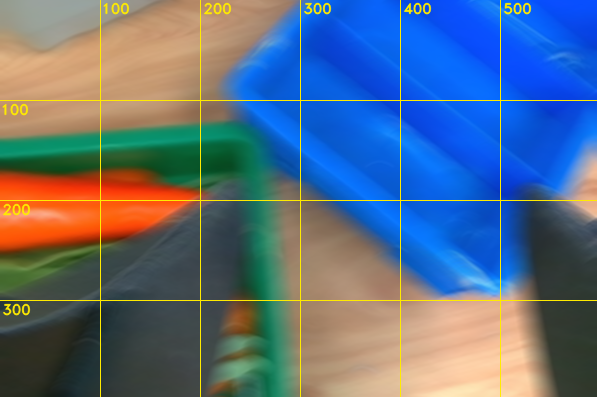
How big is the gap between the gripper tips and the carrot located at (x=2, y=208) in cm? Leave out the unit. 23.6
